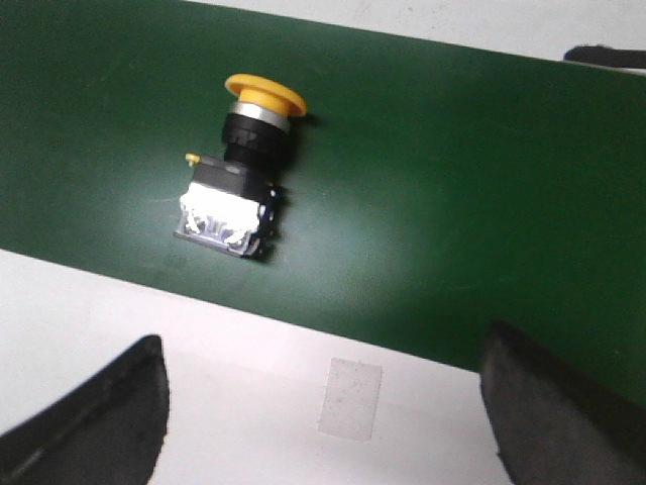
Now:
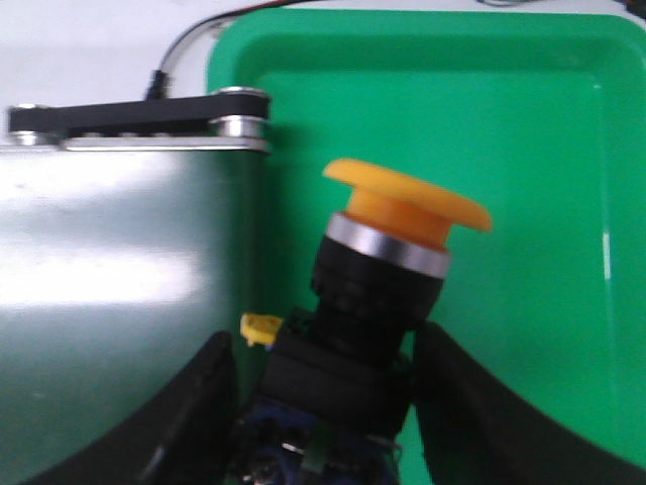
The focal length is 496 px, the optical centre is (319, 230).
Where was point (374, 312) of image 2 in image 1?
moved
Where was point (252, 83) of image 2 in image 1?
out of view
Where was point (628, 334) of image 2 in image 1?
out of view
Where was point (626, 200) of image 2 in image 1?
out of view
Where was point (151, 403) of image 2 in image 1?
on the gripper
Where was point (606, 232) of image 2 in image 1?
out of view
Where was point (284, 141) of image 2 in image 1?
out of view
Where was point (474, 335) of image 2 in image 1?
out of view
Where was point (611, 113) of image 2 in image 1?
out of view
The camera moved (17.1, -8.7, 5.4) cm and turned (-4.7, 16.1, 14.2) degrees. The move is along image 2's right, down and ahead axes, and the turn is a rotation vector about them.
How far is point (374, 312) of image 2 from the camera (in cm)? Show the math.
In image 1: it moved, so can't triangulate
Estimated depth ≈ 10.1 cm
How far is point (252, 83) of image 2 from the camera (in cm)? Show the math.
In image 1: out of view, so can't triangulate
Estimated depth ≈ 27.4 cm
